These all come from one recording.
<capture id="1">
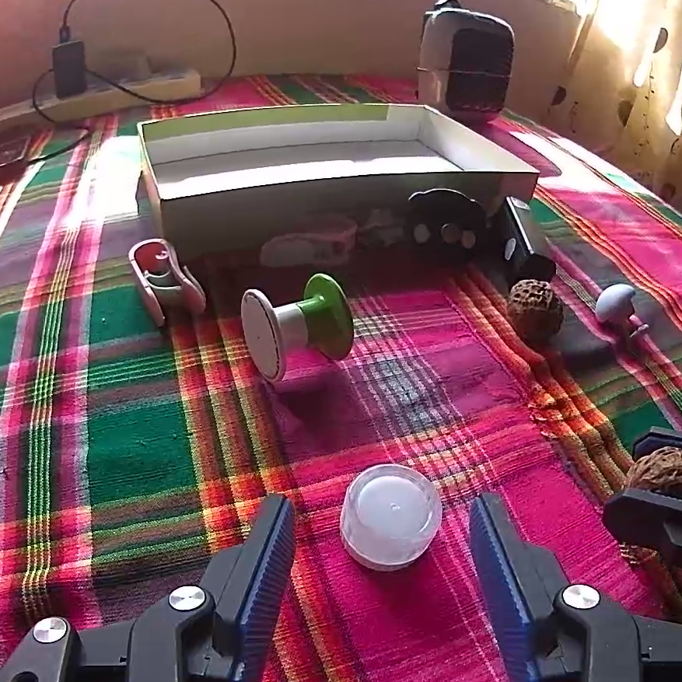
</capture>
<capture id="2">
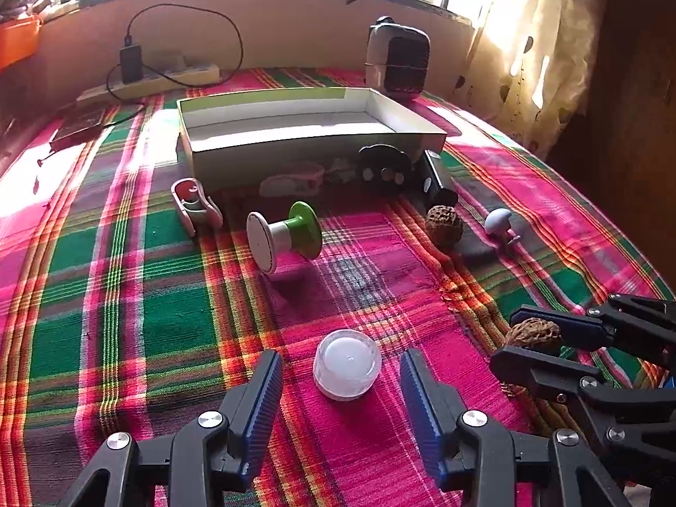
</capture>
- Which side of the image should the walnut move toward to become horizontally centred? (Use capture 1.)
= left
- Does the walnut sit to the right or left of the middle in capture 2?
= right
